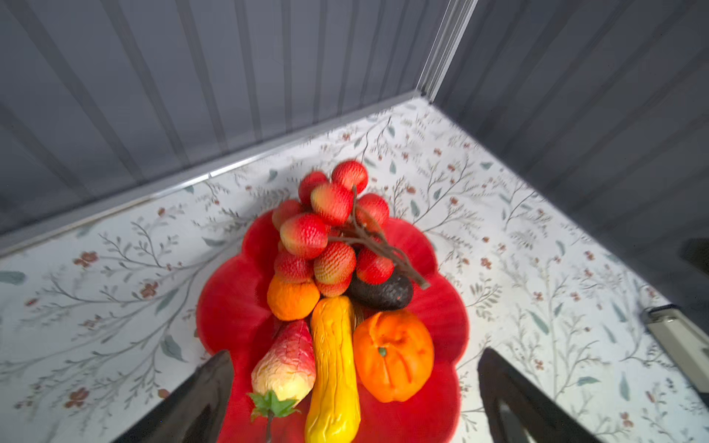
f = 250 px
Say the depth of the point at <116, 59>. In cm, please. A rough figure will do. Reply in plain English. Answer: In camera coordinates, the point at <116, 59> has a depth of 24 centimeters.
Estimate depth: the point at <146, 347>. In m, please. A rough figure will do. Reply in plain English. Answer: The z-distance from the camera to the point at <146, 347> is 0.23 meters.
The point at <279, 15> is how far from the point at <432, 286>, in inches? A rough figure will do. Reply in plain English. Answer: The actual distance between the point at <432, 286> and the point at <279, 15> is close to 14 inches.
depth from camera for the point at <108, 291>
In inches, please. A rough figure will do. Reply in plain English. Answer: Along the camera's viewing axis, the point at <108, 291> is 10 inches out.
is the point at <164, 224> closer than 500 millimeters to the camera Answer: yep
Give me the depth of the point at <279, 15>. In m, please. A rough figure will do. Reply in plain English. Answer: The point at <279, 15> sits 0.31 meters from the camera.
